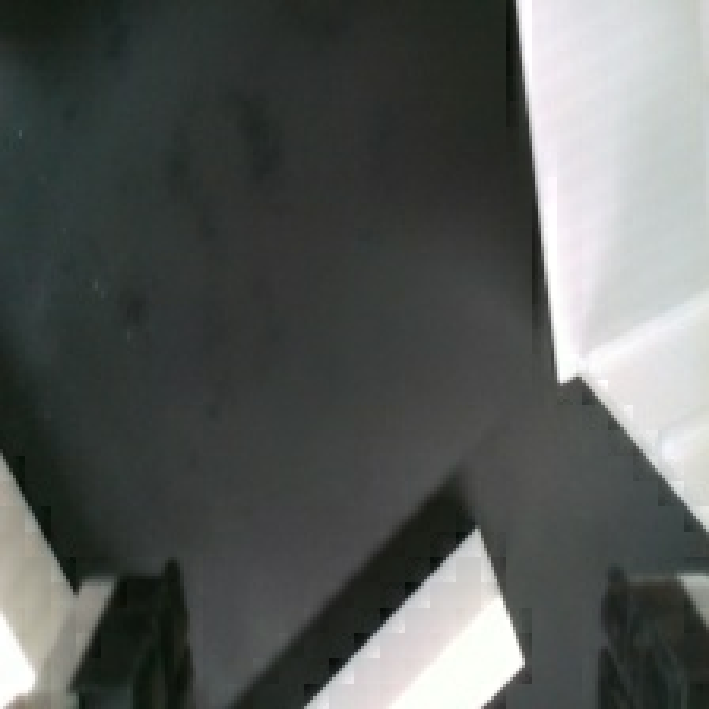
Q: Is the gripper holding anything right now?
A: Nothing that can be seen
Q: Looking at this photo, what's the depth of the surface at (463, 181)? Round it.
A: 8 inches
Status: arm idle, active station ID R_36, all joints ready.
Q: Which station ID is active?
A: R_36
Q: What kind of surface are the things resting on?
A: They are on a dark grey, mostly plain surface with a few faint smudges.
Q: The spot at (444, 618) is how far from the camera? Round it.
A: 8 inches
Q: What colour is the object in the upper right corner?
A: White
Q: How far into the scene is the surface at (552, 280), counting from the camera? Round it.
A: 8 inches
